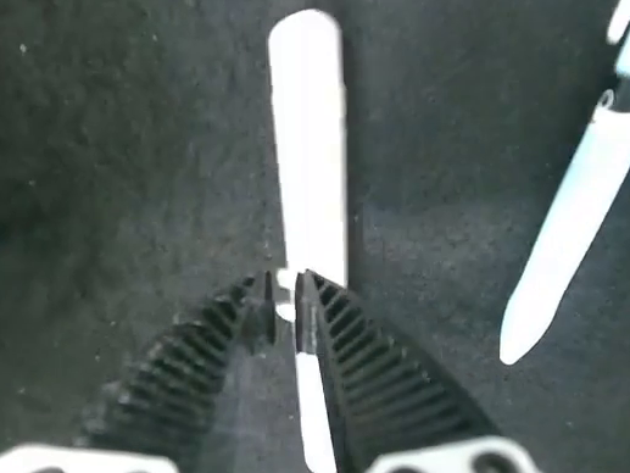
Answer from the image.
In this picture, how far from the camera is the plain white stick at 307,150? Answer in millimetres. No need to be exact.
126
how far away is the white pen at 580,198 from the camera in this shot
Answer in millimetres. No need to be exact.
128
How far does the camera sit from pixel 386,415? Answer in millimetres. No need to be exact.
89
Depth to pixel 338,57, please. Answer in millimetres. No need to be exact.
117
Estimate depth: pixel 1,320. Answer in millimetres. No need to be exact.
165
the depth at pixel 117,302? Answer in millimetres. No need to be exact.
159
